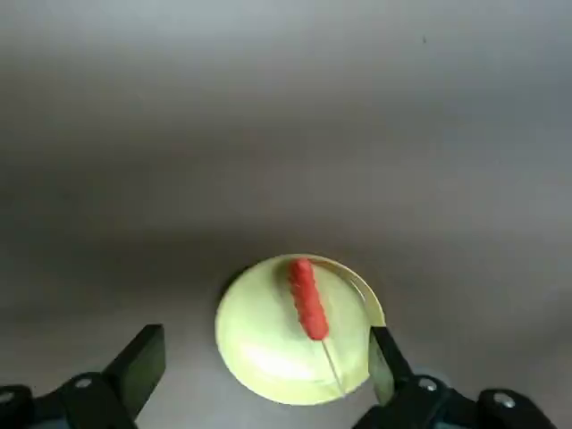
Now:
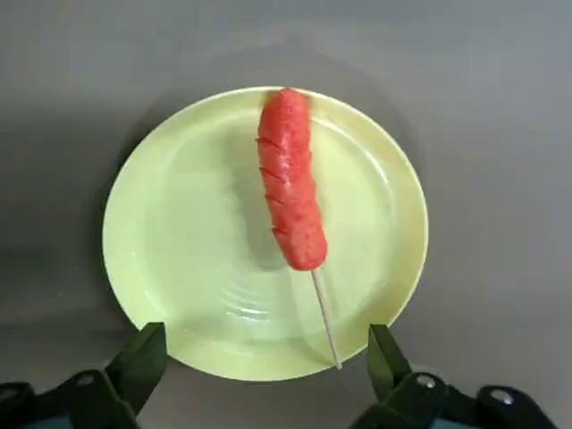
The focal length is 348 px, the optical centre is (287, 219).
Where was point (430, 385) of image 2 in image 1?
on the gripper
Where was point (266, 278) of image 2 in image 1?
[298, 345]
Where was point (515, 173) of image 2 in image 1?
[436, 285]
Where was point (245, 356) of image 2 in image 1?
[288, 389]
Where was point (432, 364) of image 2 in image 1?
hidden
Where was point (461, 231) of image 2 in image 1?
[409, 317]
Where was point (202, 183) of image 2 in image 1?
[263, 296]
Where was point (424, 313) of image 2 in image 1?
hidden
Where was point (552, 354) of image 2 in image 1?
hidden
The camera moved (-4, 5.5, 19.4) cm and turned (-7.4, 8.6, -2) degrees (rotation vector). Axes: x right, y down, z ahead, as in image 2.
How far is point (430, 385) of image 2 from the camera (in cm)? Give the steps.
Same point in image 1: it moves with the camera, so can't triangulate
Estimated depth ≈ 9.3 cm
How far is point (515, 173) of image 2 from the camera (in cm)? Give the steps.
Same point in image 1: (436, 285)
Lens distortion: small
With the camera's turn undone = (436, 285) rotated by (7.4, -8.6, 2) degrees = (374, 241)
Shift in x = 374 − 515 = -141 px
Pixels from centre = 374 − 287 = 87 px
Depth = (focal length × move right − pixels from centre × move ahead) / shift = (348 × (-4) − 87 × 19.4) / (-141) = (-1392 − 1687.8) / (-141) = -3079.8 / (-141) = 21.8 cm
